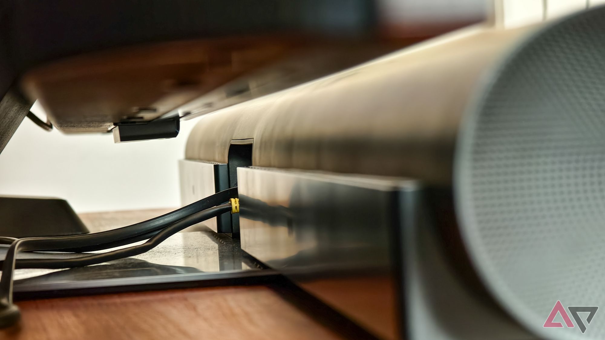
What's the distance between the black plastic bracket seen at (145, 130) and the black cable seen at (133, 228)? Use a full sentence.
=> A string stretched from the black plastic bracket seen at (145, 130) to the black cable seen at (133, 228) would measure 27.3 cm.
In terms of distance to the camera, which is greater: the black plastic bracket or the black cable seen at (133, 228)? Use a full sentence.
=> Of the pair the black plastic bracket and the black cable seen at (133, 228), the one farther out is the black plastic bracket.
